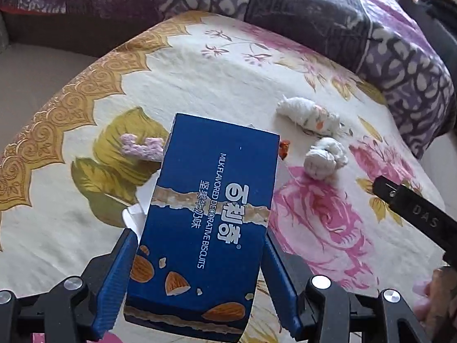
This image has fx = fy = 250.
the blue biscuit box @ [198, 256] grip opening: 2.1 in
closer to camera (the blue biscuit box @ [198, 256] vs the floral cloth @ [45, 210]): the blue biscuit box
